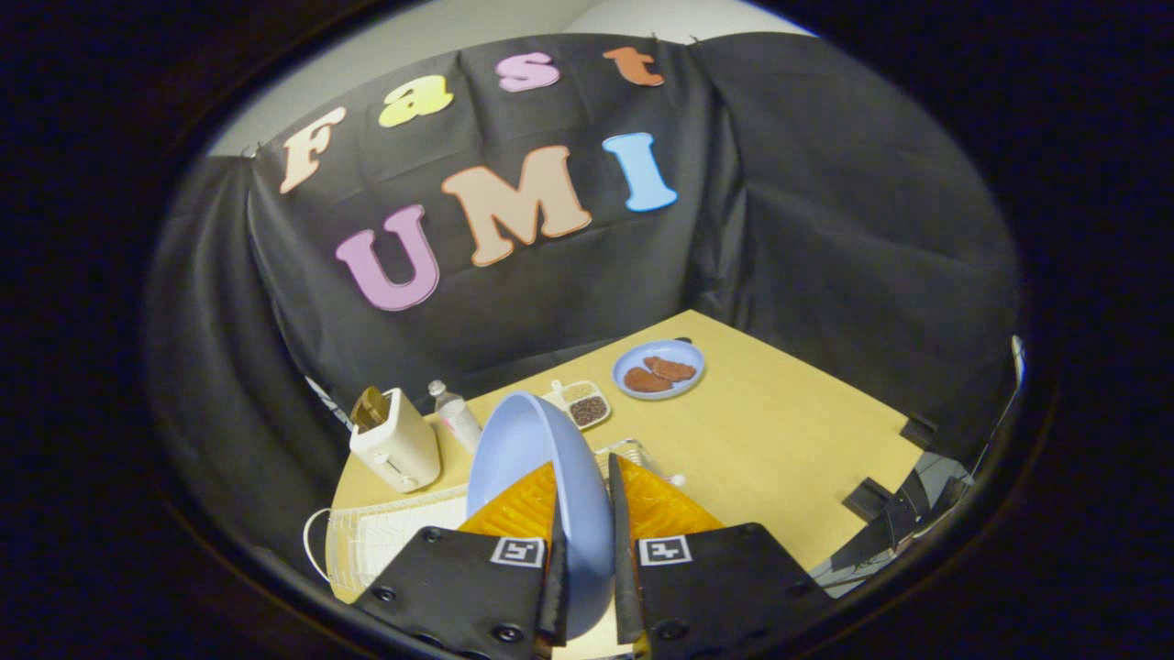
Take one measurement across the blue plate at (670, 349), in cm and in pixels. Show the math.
Real size ~ 20.8 cm
Edge pixels: (613, 379), (704, 361)
Apparent size = sqrt((704 - 613)**2 + (379 - 361)**2) = 93 px
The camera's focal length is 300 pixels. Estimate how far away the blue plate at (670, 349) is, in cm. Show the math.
Depth = focal length * real size / apparent size = 300 * 20.8 / 93 = 67.1 cm
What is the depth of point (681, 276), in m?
0.90
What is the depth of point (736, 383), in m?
0.56
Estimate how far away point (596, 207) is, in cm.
79.1
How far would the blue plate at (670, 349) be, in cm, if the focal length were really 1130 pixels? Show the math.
Depth = focal length * real size / apparent size = 1130 * 20.8 / 93 = 252.7 cm
